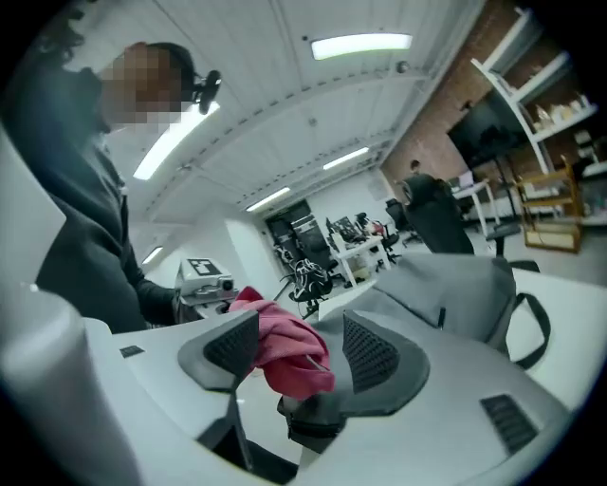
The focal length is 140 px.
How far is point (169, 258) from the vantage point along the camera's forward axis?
3413mm

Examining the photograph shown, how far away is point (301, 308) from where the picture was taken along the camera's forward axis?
2609 millimetres

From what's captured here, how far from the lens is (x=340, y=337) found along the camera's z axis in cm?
25.8

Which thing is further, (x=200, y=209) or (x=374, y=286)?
(x=200, y=209)

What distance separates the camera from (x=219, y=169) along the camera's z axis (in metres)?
2.256

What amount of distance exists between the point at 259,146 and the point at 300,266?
2145 mm

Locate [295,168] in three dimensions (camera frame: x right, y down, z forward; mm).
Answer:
(-134, -1852, 3474)

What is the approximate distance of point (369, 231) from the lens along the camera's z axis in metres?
2.547

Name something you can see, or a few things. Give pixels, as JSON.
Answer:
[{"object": "backpack", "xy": [446, 284]}, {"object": "cloth", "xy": [284, 357]}]

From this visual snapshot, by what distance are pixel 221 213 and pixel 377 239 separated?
3337 mm

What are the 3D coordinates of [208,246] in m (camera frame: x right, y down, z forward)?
(-2.317, 0.159, 3.225)

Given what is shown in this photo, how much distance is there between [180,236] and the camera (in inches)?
131.85

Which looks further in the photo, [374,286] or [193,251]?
[193,251]

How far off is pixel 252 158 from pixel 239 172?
0.415 m

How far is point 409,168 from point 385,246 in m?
2.721

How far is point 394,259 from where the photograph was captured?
2575 millimetres

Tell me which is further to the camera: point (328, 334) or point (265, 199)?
point (265, 199)

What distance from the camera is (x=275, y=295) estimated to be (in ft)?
12.524
